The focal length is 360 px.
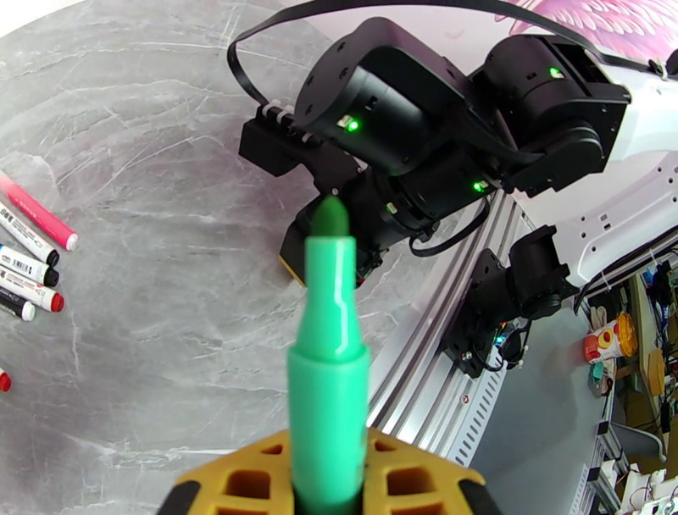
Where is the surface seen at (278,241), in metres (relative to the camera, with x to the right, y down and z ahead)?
(-0.050, -0.024, 0.335)

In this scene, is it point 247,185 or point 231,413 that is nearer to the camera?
point 231,413

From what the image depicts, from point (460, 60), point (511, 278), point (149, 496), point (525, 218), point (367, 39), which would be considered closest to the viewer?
point (367, 39)

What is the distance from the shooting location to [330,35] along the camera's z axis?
0.595 metres

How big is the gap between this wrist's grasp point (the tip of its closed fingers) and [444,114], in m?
0.147

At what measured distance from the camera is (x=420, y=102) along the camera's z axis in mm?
149

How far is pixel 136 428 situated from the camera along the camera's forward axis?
8.30 inches

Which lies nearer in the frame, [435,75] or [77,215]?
[435,75]

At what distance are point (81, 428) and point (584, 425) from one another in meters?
0.756

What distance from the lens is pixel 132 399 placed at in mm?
218

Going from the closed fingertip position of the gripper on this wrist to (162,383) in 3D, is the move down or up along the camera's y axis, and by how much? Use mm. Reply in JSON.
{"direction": "down", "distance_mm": 40}

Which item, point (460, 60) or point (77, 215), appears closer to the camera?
point (77, 215)

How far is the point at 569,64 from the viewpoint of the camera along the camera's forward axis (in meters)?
0.126

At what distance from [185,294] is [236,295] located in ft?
0.145

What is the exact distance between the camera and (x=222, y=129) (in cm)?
35.6

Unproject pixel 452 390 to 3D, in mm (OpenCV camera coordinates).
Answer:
(136, 138, 363)

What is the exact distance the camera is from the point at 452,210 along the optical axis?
0.207 m

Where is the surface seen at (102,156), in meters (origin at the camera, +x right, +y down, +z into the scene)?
(-0.222, -0.107, 0.275)

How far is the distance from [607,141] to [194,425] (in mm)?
330

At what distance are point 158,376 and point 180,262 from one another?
0.321ft

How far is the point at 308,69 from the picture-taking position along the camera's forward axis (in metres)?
0.481

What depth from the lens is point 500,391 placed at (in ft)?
1.313

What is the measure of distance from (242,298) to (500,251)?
0.417 meters

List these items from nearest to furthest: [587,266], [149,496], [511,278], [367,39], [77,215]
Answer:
[367,39] → [149,496] → [77,215] → [587,266] → [511,278]

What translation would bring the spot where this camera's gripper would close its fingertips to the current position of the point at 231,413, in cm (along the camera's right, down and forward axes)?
(-8.0, 6.6, 16.1)

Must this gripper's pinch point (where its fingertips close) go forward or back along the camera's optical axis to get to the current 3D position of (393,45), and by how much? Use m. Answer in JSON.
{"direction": "forward", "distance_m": 0.034}

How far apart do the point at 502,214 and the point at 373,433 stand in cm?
59.4
